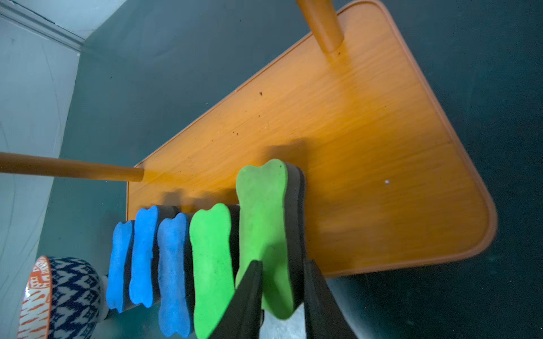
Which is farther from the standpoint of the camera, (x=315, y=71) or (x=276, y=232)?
(x=315, y=71)

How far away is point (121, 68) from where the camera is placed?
34.0 centimetres

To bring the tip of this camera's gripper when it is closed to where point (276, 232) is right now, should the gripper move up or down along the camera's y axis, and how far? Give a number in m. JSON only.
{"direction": "up", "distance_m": 0.022}

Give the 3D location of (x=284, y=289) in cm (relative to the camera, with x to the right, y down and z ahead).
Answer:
(0.4, 4.9, 8.1)

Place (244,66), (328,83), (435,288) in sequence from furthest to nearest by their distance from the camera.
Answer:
(244,66) → (328,83) → (435,288)

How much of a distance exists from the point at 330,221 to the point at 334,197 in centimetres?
1.3

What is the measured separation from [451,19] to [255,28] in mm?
141

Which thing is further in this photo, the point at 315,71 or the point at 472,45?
the point at 315,71

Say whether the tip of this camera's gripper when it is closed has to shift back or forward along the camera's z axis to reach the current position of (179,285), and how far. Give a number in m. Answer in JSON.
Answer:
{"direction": "forward", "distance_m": 0.025}

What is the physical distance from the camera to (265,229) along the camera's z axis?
0.09 metres

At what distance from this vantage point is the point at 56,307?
175 millimetres

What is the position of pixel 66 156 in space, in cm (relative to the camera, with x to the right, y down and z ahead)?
(-48.1, -2.1, 43.8)

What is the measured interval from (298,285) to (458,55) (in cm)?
12.8

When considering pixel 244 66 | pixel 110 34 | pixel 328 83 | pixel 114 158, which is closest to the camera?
pixel 328 83

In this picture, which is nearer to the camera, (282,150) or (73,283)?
(282,150)

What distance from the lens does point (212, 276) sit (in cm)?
10.5

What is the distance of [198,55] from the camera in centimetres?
21.7

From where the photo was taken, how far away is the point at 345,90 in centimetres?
11.4

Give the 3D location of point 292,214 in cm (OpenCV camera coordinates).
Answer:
(0.9, 2.2, 9.4)

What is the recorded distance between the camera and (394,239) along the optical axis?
0.295ft

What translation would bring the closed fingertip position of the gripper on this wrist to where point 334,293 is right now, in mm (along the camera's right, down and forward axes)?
(28, 14, 10)

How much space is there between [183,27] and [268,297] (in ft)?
0.98

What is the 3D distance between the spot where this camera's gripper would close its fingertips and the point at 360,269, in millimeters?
38

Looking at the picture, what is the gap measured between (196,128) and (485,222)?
206mm

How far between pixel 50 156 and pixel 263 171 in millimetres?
665

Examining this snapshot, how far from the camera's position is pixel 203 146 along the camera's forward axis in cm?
17.9

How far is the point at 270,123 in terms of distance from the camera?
0.460ft
